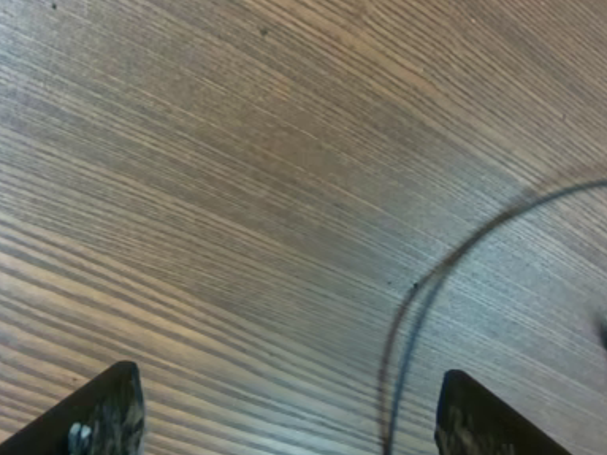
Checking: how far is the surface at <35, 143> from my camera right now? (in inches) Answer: The surface at <35, 143> lies at roughly 7.6 in from the camera.
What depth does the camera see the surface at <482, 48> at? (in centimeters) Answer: From the lens, the surface at <482, 48> is about 23.5 cm away.
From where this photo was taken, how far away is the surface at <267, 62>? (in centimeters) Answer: The surface at <267, 62> has a depth from the camera of 21.0 cm.
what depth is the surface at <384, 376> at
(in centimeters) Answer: Measured from the camera, the surface at <384, 376> is 27.3 cm away.
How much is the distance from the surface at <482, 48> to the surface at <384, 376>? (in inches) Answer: The distance from the surface at <482, 48> to the surface at <384, 376> is 6.7 in.
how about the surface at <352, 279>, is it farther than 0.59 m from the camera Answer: No
